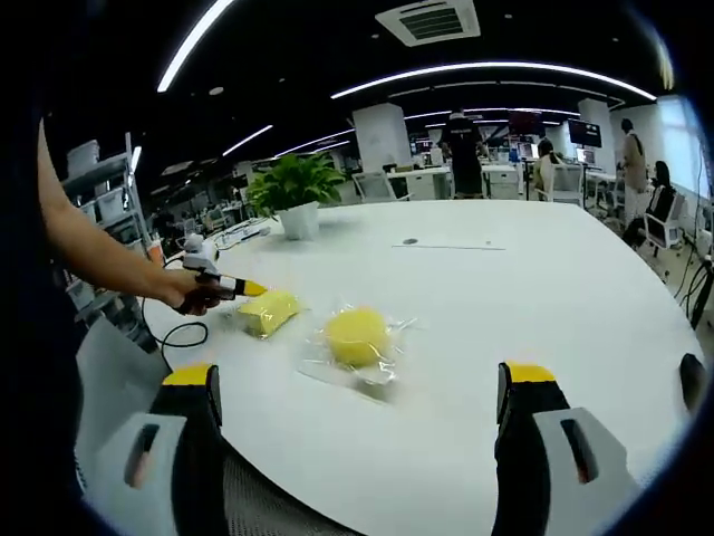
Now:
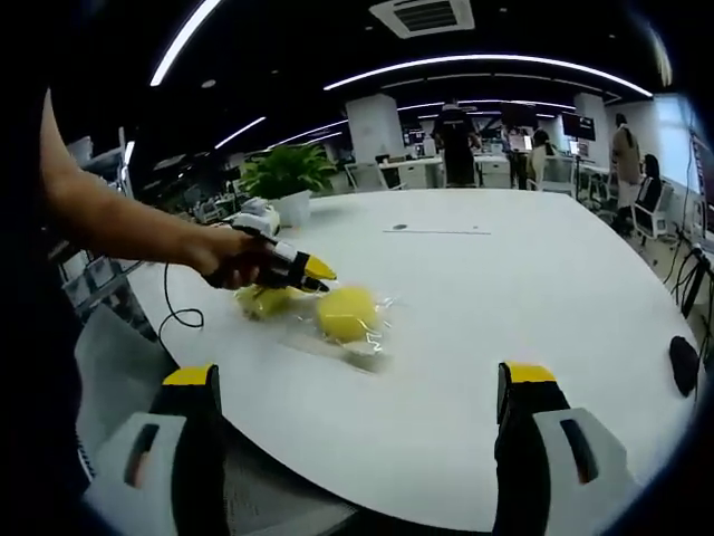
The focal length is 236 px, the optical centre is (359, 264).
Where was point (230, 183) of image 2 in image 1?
[237, 191]
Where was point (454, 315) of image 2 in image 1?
[469, 339]
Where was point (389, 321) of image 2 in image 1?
[402, 347]
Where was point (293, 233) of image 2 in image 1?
[301, 247]
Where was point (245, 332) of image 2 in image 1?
[250, 351]
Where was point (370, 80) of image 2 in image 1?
[377, 89]
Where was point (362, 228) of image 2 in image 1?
[371, 242]
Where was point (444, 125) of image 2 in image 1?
[451, 134]
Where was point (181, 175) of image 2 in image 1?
[188, 182]
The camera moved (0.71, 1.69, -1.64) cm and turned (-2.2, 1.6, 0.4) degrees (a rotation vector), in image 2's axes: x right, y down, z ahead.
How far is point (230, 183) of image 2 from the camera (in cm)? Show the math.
In image 1: (237, 191)
Lens distortion: too large to triangulate
Estimated depth ~ 487.8 cm
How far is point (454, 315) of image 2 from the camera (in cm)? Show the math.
In image 1: (469, 339)
Lens distortion: too large to triangulate
Estimated depth ~ 29.6 cm
